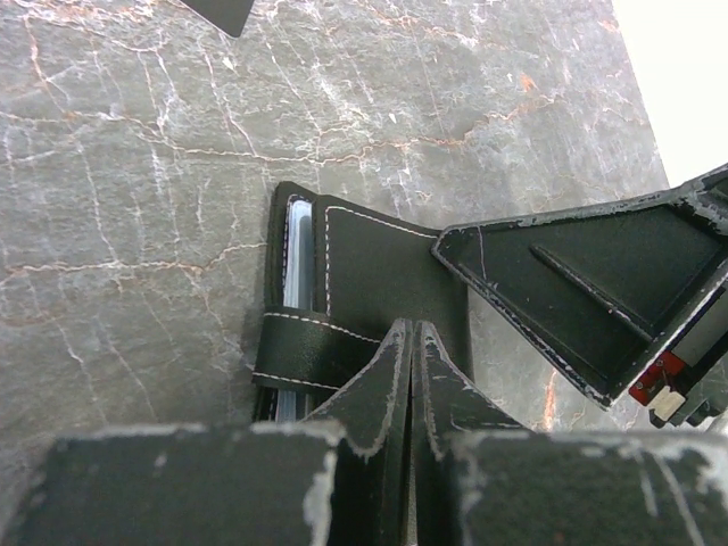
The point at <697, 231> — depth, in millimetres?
133
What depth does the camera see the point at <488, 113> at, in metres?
0.261
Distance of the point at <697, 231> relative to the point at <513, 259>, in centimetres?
5.6
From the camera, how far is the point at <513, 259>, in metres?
0.162
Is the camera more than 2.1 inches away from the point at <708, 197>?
Yes.
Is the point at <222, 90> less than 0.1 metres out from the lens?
No.
